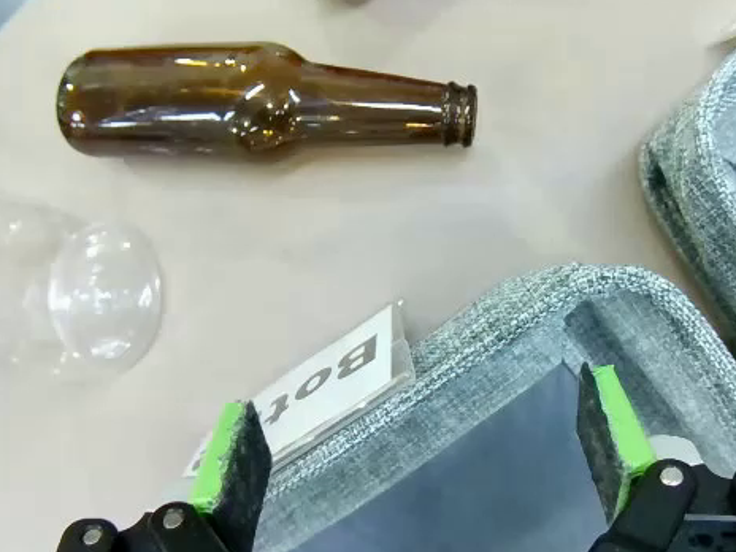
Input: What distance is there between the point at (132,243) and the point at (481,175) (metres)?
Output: about 0.177 m
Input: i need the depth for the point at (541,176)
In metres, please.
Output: about 0.241 m
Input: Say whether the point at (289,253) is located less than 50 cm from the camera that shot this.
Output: yep
